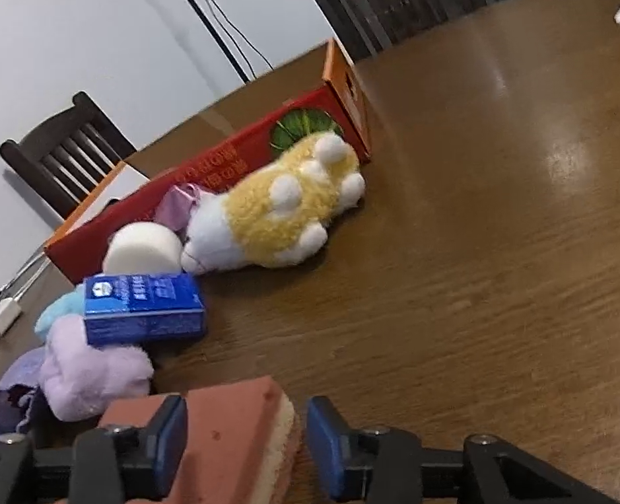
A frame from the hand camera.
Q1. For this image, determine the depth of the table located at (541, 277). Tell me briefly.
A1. Roughly 19.2 centimetres.

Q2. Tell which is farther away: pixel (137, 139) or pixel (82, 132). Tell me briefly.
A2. I think pixel (137, 139).

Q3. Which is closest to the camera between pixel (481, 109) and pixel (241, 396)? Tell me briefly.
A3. Pixel (241, 396) is nearer.

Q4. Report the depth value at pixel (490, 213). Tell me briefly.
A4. I'd estimate 24.4 centimetres.

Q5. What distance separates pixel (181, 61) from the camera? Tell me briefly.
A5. Close to 189.4 centimetres.

